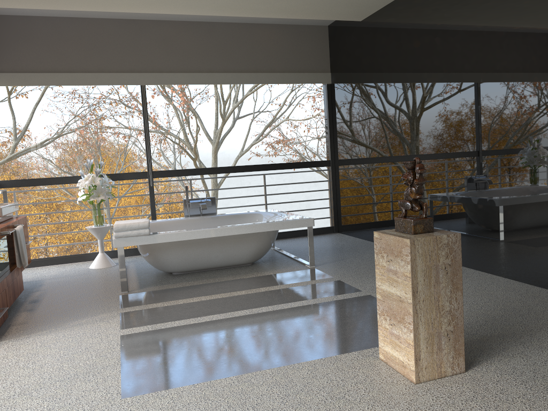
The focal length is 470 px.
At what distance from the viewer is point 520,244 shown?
3.83 meters

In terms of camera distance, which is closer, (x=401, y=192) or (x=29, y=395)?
(x=29, y=395)

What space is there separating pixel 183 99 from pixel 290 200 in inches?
296

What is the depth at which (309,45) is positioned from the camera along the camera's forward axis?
6723mm

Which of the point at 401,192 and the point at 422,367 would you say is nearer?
the point at 422,367

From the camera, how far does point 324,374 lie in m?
2.41

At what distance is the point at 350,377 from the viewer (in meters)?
2.37

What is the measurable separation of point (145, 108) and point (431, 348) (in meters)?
4.89

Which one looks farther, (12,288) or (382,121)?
(382,121)

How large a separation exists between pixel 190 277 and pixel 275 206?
3891mm

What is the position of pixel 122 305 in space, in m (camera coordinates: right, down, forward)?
(-1.25, 0.86, 3.91)

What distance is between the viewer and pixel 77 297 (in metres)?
4.26

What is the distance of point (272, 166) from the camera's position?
21.9 ft

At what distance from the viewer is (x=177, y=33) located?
6147mm

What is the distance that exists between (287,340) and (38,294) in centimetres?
275

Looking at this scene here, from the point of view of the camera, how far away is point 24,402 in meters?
2.32

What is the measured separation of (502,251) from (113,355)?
10.4ft

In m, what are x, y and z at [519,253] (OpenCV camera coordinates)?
(1.99, 0.43, 3.85)

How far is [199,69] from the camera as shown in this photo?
20.5 feet

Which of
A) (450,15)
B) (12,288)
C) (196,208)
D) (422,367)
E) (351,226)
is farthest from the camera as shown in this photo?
(351,226)

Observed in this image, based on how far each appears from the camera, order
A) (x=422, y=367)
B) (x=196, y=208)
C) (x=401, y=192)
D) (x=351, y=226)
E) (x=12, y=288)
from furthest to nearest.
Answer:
(x=351, y=226) → (x=196, y=208) → (x=401, y=192) → (x=12, y=288) → (x=422, y=367)

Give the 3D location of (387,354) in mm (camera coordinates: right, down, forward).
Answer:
(593, 801, 2473)

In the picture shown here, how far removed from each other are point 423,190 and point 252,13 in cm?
377
